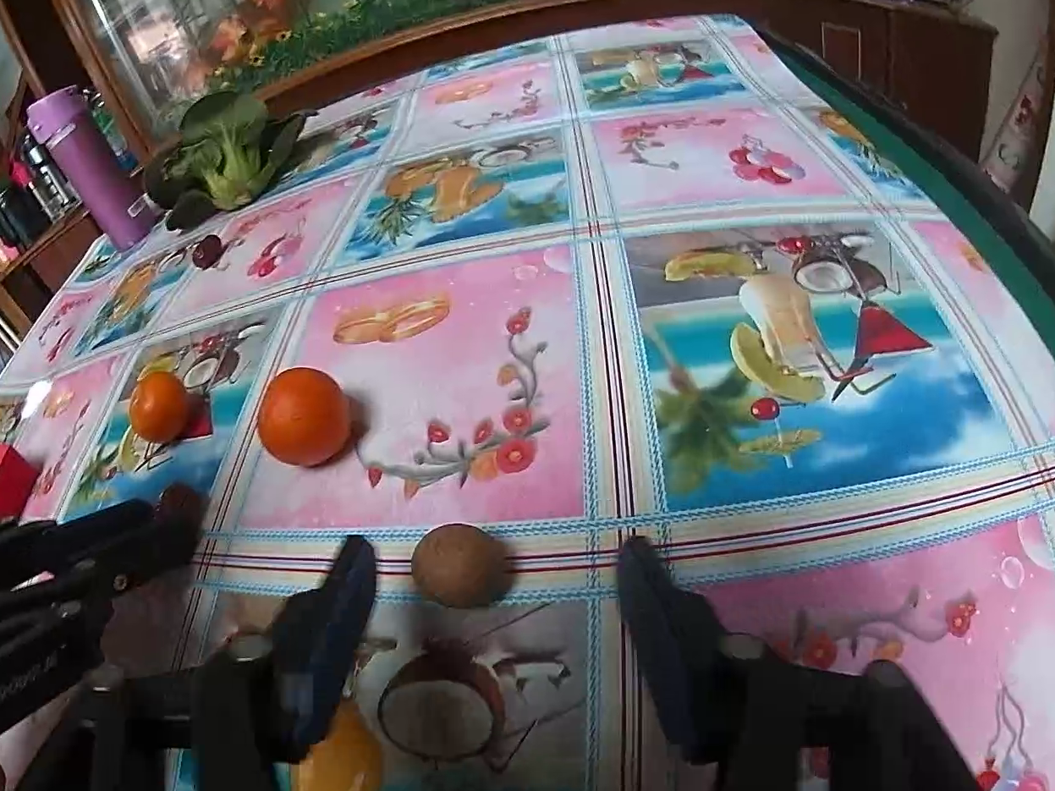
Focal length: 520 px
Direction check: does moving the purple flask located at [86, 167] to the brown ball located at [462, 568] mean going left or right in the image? right
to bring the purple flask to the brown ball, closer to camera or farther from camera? closer
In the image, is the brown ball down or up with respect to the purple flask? down
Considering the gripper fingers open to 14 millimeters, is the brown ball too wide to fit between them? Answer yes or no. yes
